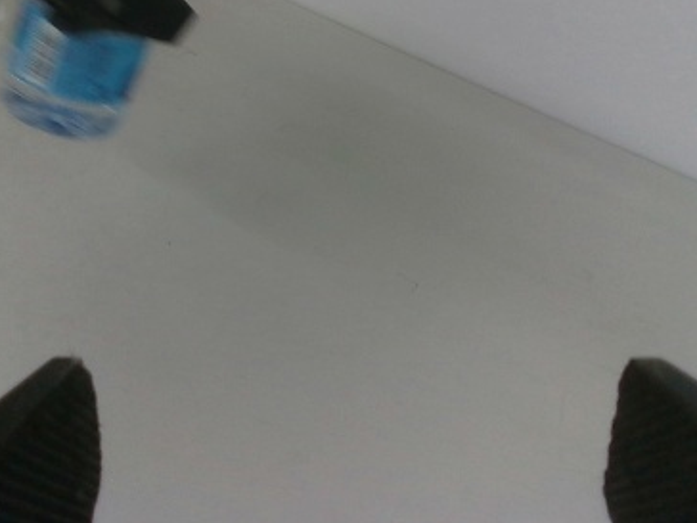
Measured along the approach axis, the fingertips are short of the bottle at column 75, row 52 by 0.284 m.
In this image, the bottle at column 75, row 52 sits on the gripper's left.
